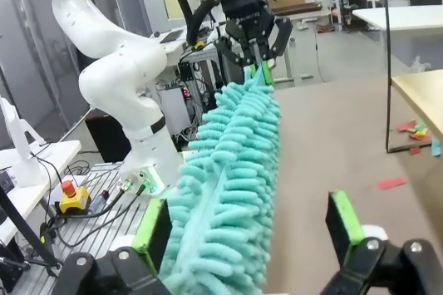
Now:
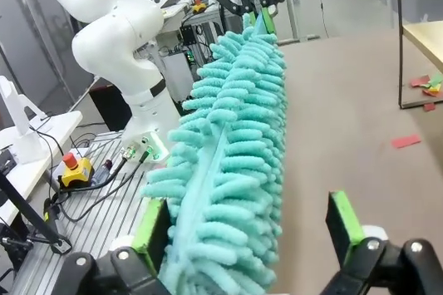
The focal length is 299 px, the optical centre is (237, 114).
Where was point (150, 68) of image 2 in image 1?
[152, 106]
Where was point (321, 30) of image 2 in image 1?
[314, 70]
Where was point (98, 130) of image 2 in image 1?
[91, 158]
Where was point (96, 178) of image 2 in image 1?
[93, 207]
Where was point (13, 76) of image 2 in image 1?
[11, 97]
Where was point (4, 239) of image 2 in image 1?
[1, 259]
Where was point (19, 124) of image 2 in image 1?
[20, 148]
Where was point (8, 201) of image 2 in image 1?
[8, 220]
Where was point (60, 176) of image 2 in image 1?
[57, 202]
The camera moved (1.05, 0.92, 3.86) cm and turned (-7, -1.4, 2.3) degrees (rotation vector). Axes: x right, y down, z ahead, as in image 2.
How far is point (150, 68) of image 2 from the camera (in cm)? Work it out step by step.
In image 1: (152, 106)
Lens distortion: small
Without the rotation = (152, 106) rotated by (7, 1.4, -2.3) degrees = (158, 73)
Shift in x = 158 − 150 = 8 px, too small to triangulate
Depth ≈ 70.7 cm
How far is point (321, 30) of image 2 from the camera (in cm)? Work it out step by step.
In image 1: (314, 70)
Lens distortion: too large to triangulate
Depth ≈ 316.7 cm
